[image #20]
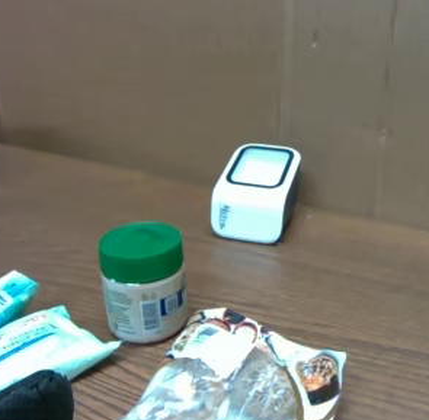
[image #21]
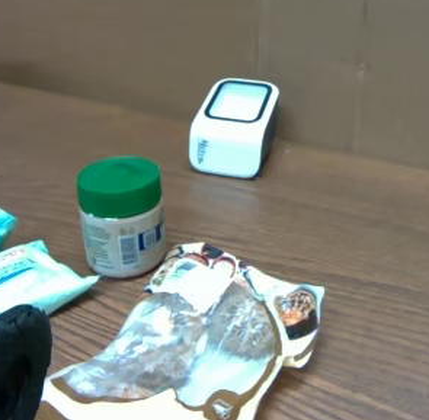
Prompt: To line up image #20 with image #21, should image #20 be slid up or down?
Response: up

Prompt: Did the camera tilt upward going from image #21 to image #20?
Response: yes

